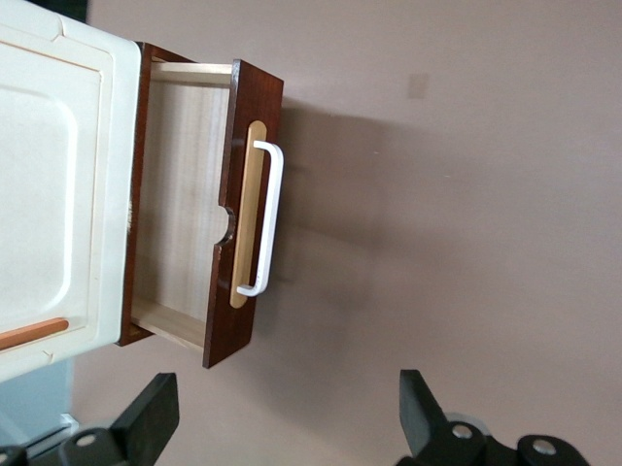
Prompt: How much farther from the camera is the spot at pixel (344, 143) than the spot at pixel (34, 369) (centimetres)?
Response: 13.5 cm

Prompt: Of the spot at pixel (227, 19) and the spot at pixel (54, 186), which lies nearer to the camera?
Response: the spot at pixel (54, 186)

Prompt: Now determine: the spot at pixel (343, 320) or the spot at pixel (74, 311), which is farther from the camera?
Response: the spot at pixel (343, 320)

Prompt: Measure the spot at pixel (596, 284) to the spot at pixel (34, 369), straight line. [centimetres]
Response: 57.1 cm

